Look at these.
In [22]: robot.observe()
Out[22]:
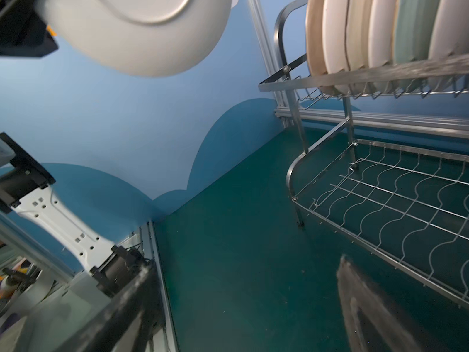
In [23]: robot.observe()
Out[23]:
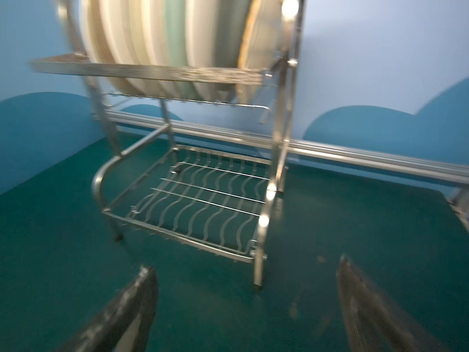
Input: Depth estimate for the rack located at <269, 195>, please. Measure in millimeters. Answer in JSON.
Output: {"value_mm": 301}
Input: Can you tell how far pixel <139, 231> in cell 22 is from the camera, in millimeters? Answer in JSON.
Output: {"value_mm": 766}
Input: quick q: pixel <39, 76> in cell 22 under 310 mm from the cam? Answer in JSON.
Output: {"value": false}
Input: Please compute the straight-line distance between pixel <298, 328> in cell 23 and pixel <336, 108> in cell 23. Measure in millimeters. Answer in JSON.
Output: {"value_mm": 452}
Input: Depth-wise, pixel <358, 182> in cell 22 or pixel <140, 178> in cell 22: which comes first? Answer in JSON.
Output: {"value": "pixel <358, 182> in cell 22"}
